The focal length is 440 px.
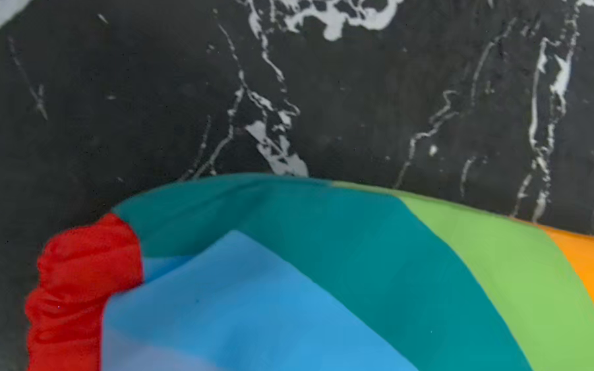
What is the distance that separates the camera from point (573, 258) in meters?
0.16

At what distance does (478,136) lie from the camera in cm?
17.8

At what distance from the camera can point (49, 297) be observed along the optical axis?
10.9 centimetres

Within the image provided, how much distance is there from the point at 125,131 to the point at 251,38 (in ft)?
0.16

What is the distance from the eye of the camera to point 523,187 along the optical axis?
187 millimetres

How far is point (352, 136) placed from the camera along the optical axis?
156mm

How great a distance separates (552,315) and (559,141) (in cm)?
7.6

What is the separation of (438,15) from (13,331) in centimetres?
17.2

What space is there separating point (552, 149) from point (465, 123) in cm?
4.6

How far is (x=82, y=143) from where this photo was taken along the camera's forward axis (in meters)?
0.12

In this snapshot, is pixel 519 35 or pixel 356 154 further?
pixel 519 35

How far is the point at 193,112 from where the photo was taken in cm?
13.5

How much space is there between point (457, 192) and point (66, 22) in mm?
145

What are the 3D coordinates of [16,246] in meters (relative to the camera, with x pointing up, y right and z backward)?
(-0.015, -0.077, -0.116)

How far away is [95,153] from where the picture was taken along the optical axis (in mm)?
124

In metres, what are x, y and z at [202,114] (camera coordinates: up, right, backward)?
(0.021, -0.030, -0.136)

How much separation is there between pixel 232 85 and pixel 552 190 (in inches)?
5.57

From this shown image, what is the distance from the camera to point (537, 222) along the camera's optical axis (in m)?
0.19

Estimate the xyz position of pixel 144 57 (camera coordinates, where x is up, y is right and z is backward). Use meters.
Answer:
(0.036, -0.047, -0.129)
